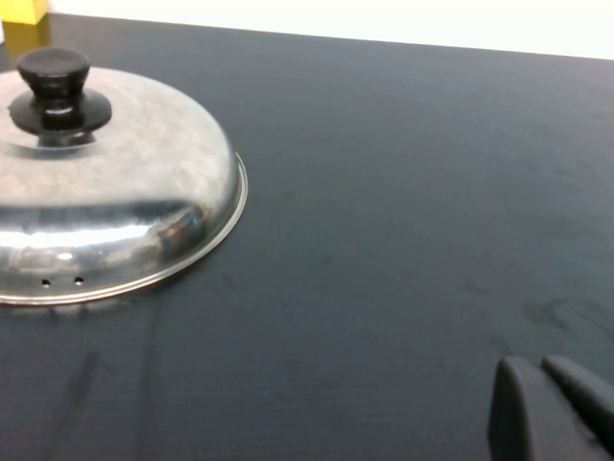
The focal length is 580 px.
**Question:** Where along the depth axis is the spot at pixel (459, 67), counting from the camera? Answer in mm. Roughly is fine.
**Answer:** Around 633 millimeters

**Question:** How do the spot at pixel (345, 89) and the spot at pixel (457, 397) compare, which is closer to the camera?
**Answer:** The spot at pixel (457, 397)

**Question:** Is the spot at pixel (345, 303) more in the foreground than the spot at pixel (278, 33)? (Y/N)
**Answer:** Y

**Question:** Is the spot at pixel (551, 330) more than 200 millimeters from where the picture was taken? (Y/N)
**Answer:** Y

**Question:** Where along the depth axis is the spot at pixel (319, 356), counting from the camera? Answer in mm. Roughly is fine.
**Answer:** Around 304 millimeters

**Question:** how far away is the spot at pixel (278, 33) from the spot at pixel (345, 89)
Answer in mm. Roughly is fine.
**Answer:** Around 136 millimeters

